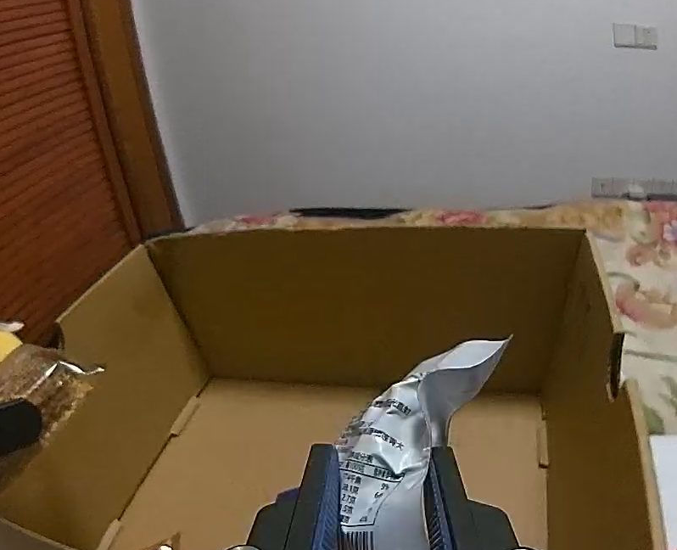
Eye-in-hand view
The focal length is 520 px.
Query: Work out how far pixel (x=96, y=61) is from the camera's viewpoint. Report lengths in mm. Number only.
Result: 1055
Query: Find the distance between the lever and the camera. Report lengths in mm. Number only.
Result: not visible
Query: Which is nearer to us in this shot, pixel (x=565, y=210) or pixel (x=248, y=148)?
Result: pixel (x=565, y=210)
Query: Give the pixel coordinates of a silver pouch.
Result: (x=402, y=444)
